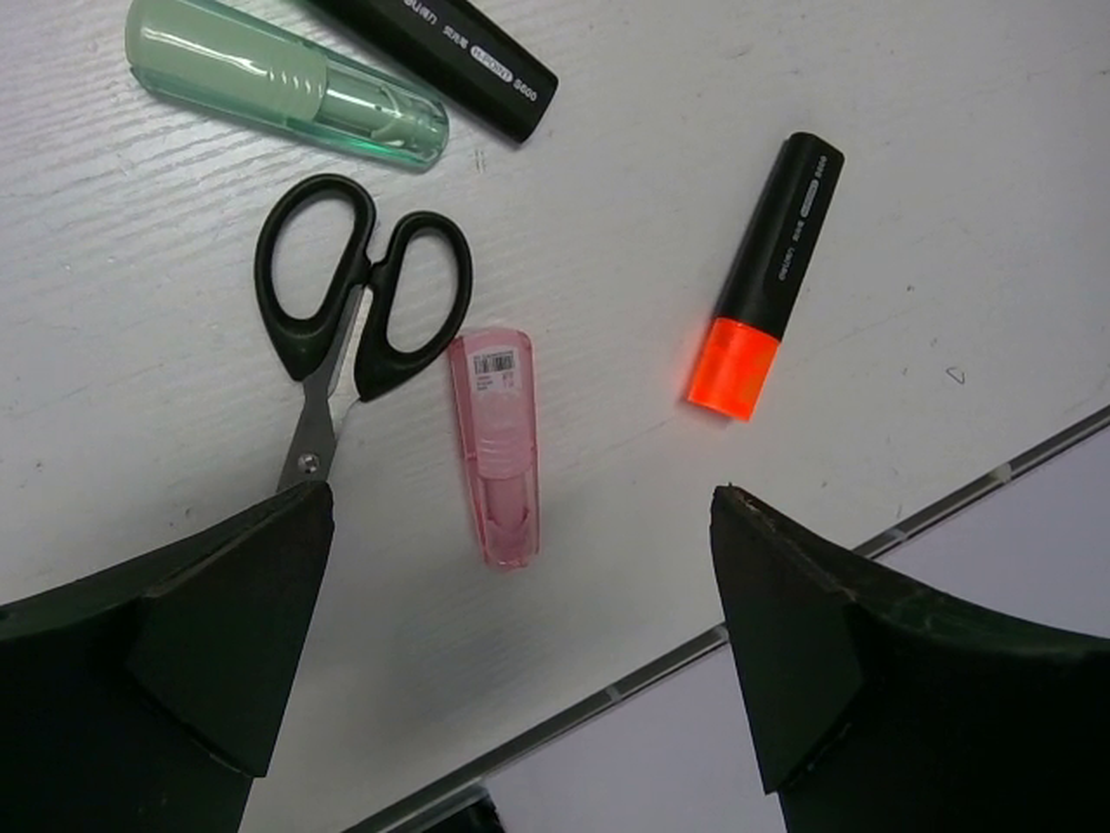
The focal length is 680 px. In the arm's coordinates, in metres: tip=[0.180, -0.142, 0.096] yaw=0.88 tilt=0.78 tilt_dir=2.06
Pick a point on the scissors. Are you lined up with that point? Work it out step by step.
Scissors: at (356, 321)
Where the gripper would land if it went straight down: (437, 430)
Gap right in the image ≈ -0.026 m
Gap up in the image ≈ 0.036 m
Image right, in the arm's axes = (cos(yaw), sin(yaw)) = (cos(0.88), sin(0.88)) = (0.637, 0.771)
Image up, in the arm's axes = (-sin(yaw), cos(yaw)) = (-0.771, 0.637)
Move = gap right · image right + gap up · image up = -0.026 · (0.637, 0.771) + 0.036 · (-0.771, 0.637) = (-0.044, 0.003) m
Goal = tip + move = (0.180, -0.142) + (-0.044, 0.003) = (0.136, -0.139) m
Length of the move = √((-0.044)² + 0.003²) = 0.044 m
Lined up (within 0.02 m)? 0.044 ≥ 0.02, so no
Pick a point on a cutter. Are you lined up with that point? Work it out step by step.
Cutter: at (498, 448)
Where the gripper would land if it went straight down: (437, 430)
Gap right in the image ≈ 0.017 m
Gap up in the image ≈ -0.005 m
Image right, in the arm's axes = (cos(yaw), sin(yaw)) = (cos(0.88), sin(0.88)) = (0.637, 0.771)
Image up, in the arm's axes = (-sin(yaw), cos(yaw)) = (-0.771, 0.637)
Move = gap right · image right + gap up · image up = 0.017 · (0.637, 0.771) + (-0.005) · (-0.771, 0.637) = (0.015, 0.010) m
Goal = tip + move = (0.180, -0.142) + (0.015, 0.010) = (0.195, -0.132) m
Length of the move = √(0.015² + 0.010²) = 0.018 m
Lined up (within 0.02 m)? 0.018 < 0.02, so yes
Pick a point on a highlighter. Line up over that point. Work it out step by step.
Highlighter: at (287, 84)
Where the gripper would land if it went straight down: (437, 430)
Gap right in the image ≈ -0.042 m
Gap up in the image ≈ 0.101 m
Image right, in the arm's axes = (cos(yaw), sin(yaw)) = (cos(0.88), sin(0.88)) = (0.637, 0.771)
Image up, in the arm's axes = (-sin(yaw), cos(yaw)) = (-0.771, 0.637)
Move = gap right · image right + gap up · image up = -0.042 · (0.637, 0.771) + 0.101 · (-0.771, 0.637) = (-0.105, 0.032) m
Goal = tip + move = (0.180, -0.142) + (-0.105, 0.032) = (0.075, -0.110) m
Length of the move = √((-0.105)² + 0.032²) = 0.110 m
Lined up to begin with (within 0.02 m)? 0.110 ≥ 0.02, so no
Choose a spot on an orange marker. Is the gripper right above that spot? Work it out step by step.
Orange marker: at (769, 269)
Where the gripper would land if it went straight down: (437, 430)
Gap right in the image ≈ 0.117 m
Gap up in the image ≈ 0.054 m
Image right, in the arm's axes = (cos(yaw), sin(yaw)) = (cos(0.88), sin(0.88)) = (0.637, 0.771)
Image up, in the arm's axes = (-sin(yaw), cos(yaw)) = (-0.771, 0.637)
Move = gap right · image right + gap up · image up = 0.117 · (0.637, 0.771) + 0.054 · (-0.771, 0.637) = (0.033, 0.125) m
Goal = tip + move = (0.180, -0.142) + (0.033, 0.125) = (0.213, -0.017) m
Length of the move = √(0.033² + 0.125²) = 0.129 m
Lined up (within 0.02 m)? 0.129 ≥ 0.02, so no
